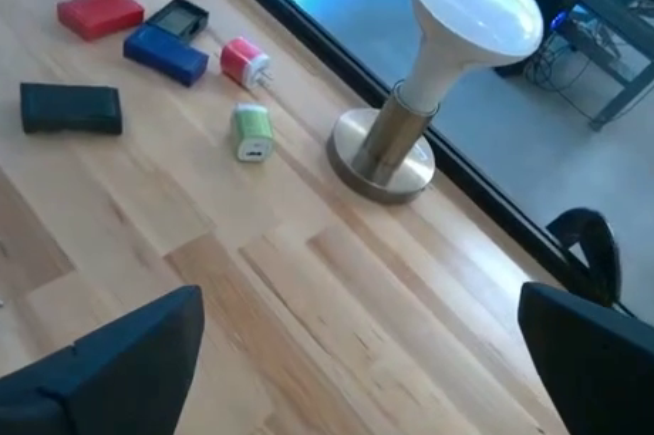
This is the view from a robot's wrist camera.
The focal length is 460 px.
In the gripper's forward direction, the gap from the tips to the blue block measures 31.5 cm.
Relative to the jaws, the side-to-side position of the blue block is 15.9 cm to the left.
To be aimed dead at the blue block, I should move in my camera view up.
